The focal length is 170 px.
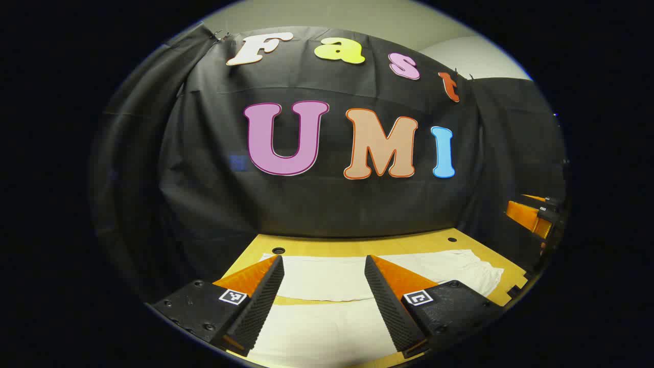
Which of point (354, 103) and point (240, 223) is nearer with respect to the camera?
point (354, 103)

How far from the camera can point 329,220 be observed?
0.580m

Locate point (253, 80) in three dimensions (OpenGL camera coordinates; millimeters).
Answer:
(-249, 407, -399)

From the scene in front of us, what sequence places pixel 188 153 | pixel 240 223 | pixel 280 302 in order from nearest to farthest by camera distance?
pixel 280 302 → pixel 188 153 → pixel 240 223

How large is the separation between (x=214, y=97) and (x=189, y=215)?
0.536 m

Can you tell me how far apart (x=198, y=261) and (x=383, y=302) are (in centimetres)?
86.0

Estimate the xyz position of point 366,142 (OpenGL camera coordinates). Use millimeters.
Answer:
(127, 160, -493)

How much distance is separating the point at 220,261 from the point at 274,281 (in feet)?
2.403

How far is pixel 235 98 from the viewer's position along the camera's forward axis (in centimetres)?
41.4

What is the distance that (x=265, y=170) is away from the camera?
1.690 feet

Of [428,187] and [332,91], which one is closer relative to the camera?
[332,91]

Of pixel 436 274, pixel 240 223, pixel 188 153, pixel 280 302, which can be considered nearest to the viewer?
pixel 280 302

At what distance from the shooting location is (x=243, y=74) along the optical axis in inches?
15.18

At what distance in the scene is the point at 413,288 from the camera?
74 millimetres

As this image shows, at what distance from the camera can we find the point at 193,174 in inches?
18.54

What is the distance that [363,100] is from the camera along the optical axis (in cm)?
44.9

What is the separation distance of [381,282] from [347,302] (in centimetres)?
30.6

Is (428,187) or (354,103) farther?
(428,187)

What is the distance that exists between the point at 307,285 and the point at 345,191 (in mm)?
356

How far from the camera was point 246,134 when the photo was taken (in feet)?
1.542

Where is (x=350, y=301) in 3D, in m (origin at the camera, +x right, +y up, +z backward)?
(0.056, -0.306, -0.290)

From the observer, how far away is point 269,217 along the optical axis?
58.0 centimetres
